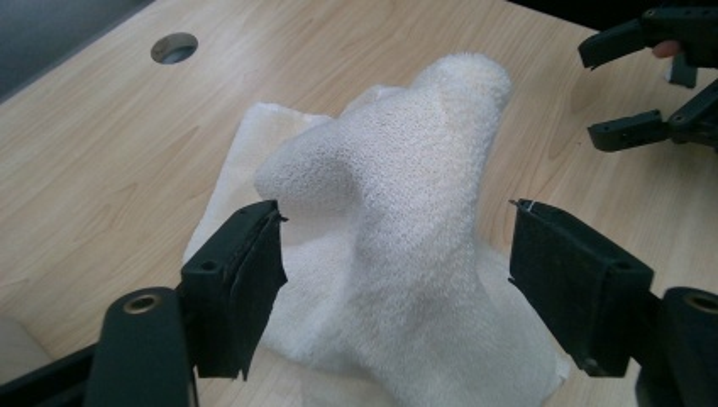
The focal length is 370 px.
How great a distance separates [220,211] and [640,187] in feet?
1.081

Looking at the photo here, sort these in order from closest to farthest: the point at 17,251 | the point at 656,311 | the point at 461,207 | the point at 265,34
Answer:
the point at 656,311 → the point at 461,207 → the point at 17,251 → the point at 265,34

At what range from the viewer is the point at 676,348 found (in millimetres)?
56

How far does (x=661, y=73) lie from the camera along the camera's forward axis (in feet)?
1.113

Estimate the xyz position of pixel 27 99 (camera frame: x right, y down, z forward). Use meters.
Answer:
(-0.324, -0.102, 0.357)

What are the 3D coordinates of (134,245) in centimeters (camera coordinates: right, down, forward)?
(-17.1, 3.1, 27.9)

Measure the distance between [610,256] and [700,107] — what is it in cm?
22.3

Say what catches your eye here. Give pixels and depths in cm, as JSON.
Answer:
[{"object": "towel", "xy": [398, 221], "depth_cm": 14.6}]

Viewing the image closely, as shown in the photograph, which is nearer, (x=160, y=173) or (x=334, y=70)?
(x=160, y=173)

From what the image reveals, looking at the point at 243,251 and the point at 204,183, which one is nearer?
the point at 243,251

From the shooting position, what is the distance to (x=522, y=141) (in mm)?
311

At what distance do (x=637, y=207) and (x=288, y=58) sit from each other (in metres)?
0.332

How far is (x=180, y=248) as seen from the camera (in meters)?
0.276

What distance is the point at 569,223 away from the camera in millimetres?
86

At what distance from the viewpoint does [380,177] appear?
15.0 cm

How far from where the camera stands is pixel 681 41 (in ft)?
0.835

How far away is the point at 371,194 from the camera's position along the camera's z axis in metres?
0.150

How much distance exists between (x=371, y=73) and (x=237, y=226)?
0.989 feet
